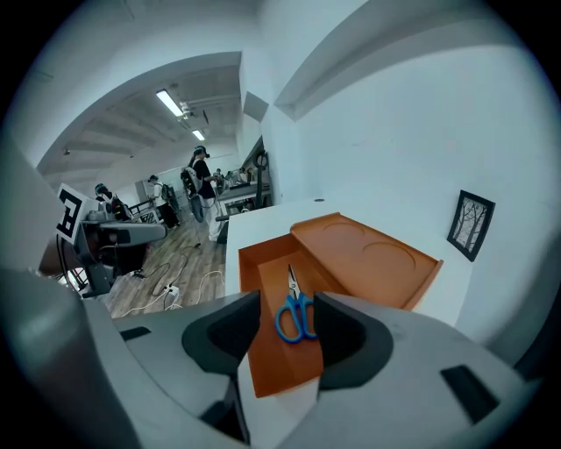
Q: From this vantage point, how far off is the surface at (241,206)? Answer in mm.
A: 2088
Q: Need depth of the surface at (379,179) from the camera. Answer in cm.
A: 53.8
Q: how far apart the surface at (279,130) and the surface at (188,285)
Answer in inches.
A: 81.6
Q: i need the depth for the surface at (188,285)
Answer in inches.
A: 56.7
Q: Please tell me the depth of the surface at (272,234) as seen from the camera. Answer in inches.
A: 20.7
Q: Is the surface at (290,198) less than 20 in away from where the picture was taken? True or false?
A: false
